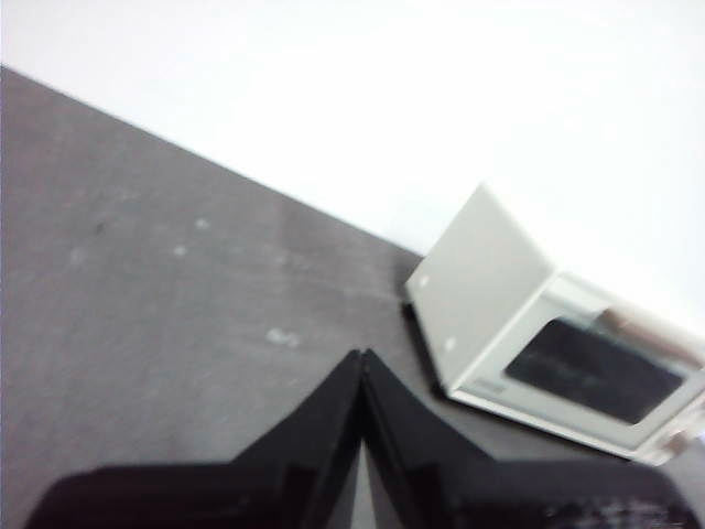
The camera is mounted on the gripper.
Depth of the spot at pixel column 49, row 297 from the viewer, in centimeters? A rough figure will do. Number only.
38

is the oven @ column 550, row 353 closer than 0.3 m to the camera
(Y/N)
N.

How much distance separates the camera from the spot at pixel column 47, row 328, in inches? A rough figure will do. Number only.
14

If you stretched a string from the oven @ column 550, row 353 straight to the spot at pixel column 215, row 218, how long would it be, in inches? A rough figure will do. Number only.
16

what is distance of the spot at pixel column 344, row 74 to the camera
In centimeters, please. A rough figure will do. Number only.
68

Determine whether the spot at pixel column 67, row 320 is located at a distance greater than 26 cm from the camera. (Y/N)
Y.

